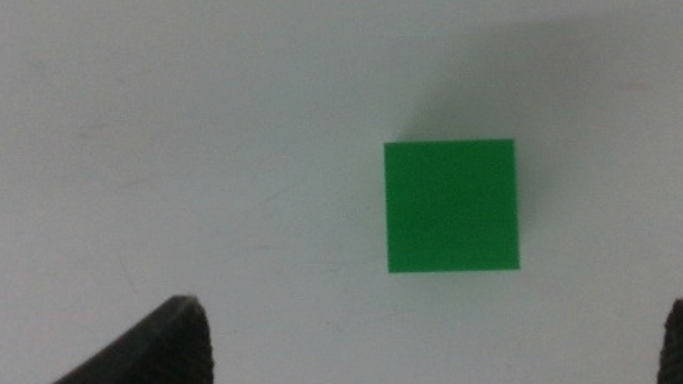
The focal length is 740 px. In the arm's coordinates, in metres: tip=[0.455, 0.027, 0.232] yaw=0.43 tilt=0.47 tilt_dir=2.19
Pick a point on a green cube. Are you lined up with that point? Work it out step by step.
Green cube: at (449, 205)
Spot straight below the gripper: (456, 276)
Error right in the picture ≈ -0.001 m
Error up in the picture ≈ 0.028 m
Picture right, in the arm's axes = (cos(yaw), sin(yaw)) = (cos(0.43), sin(0.43)) = (0.909, 0.417)
Picture up, in the arm's axes = (-sin(yaw), cos(yaw)) = (-0.417, 0.909)
Move = error right · picture right + error up · picture up = -0.001 · (0.909, 0.417) + 0.028 · (-0.417, 0.909) = (-0.013, 0.025) m
Target = tip + move = (0.455, 0.027) + (-0.013, 0.025) = (0.442, 0.052) m
Length of the move = √((-0.013)² + 0.025²) = 0.028 m
Lined up (within 0.02 m)? 0.028 ≥ 0.02, so no
